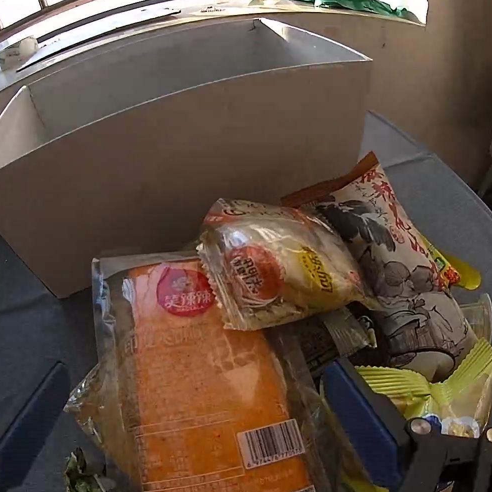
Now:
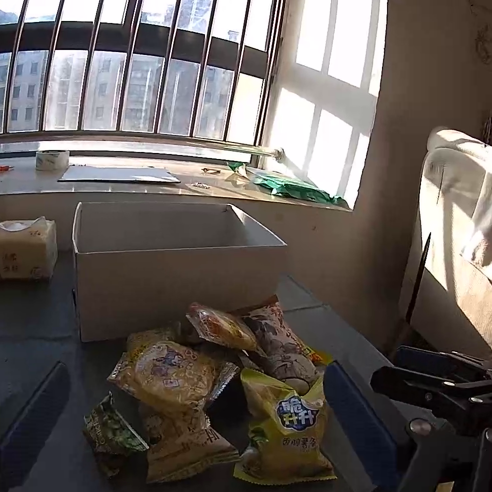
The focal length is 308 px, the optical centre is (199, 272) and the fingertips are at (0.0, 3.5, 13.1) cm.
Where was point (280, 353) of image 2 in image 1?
[406, 295]
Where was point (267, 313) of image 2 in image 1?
[367, 195]
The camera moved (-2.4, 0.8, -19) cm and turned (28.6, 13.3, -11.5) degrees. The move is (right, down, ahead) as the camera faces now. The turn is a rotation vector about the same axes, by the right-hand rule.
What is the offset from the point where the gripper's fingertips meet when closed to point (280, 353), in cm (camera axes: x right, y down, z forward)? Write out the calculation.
Match in image 1: (406, 295)
Lens distortion: significant, but it mostly cancels in the depth
Without the rotation = (406, 295) rotated by (-28.6, -13.3, 11.5) degrees = (319, 496)
Shift in y = 496 - 353 = 143 px
Pixels from centre = 496 - 272 = 224 px
Depth = (focal length × move down - pixels from centre × move ahead) / shift = (308 × 0.8 - 224 × (-19)) / 143 = (246.4 - (-4256)) / 143 = 4502.4 / 143 = 31.5 cm
Right of the camera ≈ 8.8 cm
Down from the camera ≈ 8.7 cm
Offset = (right, down, depth) - fingertips = (8.8, 8.7, 31.5) - (0.0, 3.5, 13.1) = (8.8, 5.2, 18.4) cm
Between the fingers? no
